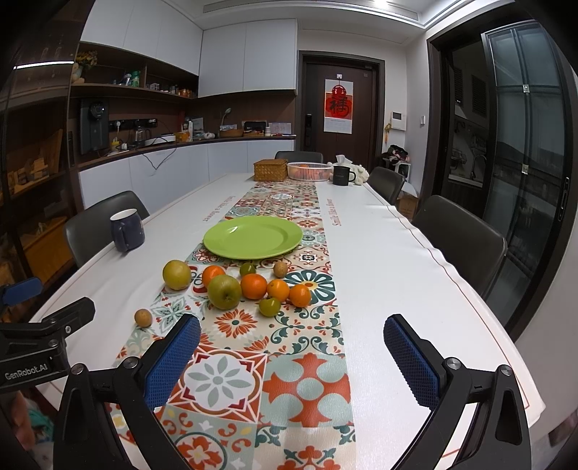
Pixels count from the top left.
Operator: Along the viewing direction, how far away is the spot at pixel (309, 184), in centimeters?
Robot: 105.8 cm.
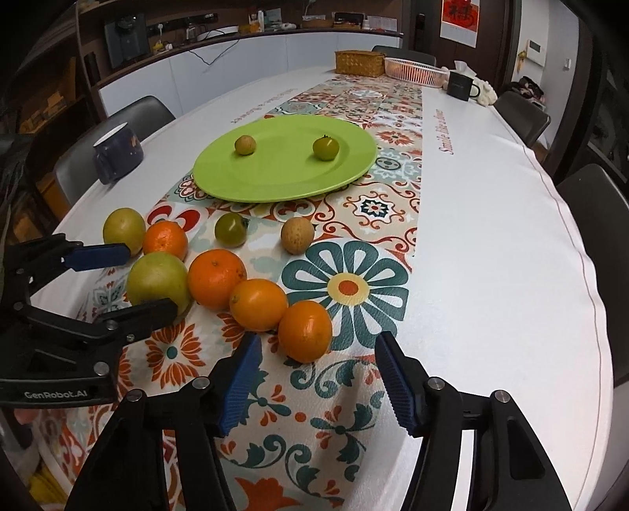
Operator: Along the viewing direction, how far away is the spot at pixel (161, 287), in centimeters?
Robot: 12.8 cm.
